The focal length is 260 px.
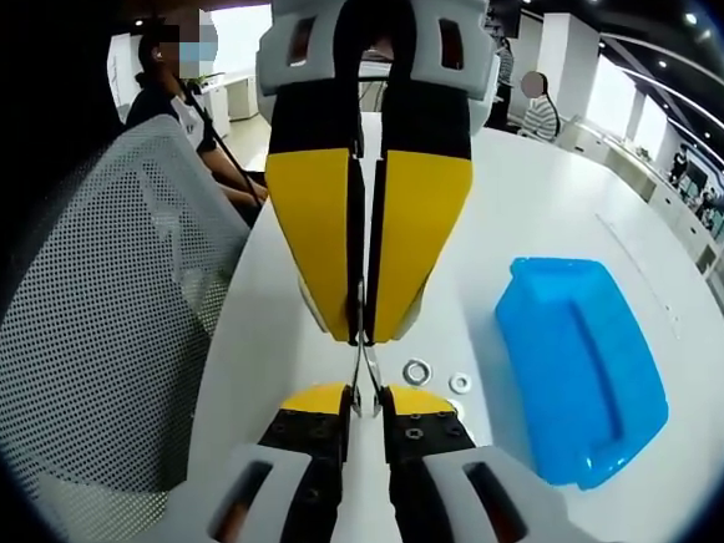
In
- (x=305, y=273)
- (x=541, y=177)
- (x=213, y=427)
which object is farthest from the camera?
(x=541, y=177)

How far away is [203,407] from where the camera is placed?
0.137 m

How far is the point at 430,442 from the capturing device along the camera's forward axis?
0.209ft

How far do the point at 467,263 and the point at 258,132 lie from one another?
333.6 centimetres

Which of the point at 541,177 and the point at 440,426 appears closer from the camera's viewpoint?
the point at 440,426

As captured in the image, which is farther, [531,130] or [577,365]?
[531,130]

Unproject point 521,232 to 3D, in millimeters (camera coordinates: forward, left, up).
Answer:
(283, -198, 48)

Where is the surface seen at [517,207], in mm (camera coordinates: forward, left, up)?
(326, -225, 92)

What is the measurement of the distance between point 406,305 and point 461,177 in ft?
0.107

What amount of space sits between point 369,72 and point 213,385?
2.815 feet

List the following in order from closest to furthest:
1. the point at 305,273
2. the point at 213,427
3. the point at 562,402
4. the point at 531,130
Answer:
the point at 305,273
the point at 562,402
the point at 213,427
the point at 531,130

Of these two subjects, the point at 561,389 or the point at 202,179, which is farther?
the point at 202,179

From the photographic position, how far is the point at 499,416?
0.461 feet

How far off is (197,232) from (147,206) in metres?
0.060

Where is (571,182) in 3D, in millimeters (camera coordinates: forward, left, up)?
(442, -483, 205)

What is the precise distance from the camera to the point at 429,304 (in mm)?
207

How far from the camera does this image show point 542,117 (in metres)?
1.428

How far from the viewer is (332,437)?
0.215 feet

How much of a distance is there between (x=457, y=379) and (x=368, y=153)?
0.375m

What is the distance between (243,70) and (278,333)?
4798mm

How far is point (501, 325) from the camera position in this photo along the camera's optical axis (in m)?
0.187

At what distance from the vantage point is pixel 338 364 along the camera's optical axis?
169mm

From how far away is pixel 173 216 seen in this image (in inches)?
7.30
